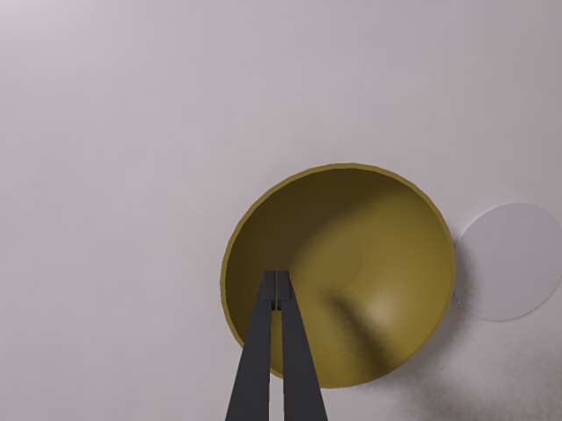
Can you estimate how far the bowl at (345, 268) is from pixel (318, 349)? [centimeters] About 6.2 centimeters.
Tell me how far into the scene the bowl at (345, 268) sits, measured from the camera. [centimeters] About 24.4 centimeters.
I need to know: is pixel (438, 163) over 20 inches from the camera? No.
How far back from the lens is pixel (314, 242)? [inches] About 9.3 inches.
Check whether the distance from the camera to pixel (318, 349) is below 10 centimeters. No.
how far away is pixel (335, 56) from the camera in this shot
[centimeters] About 21.6 centimeters.
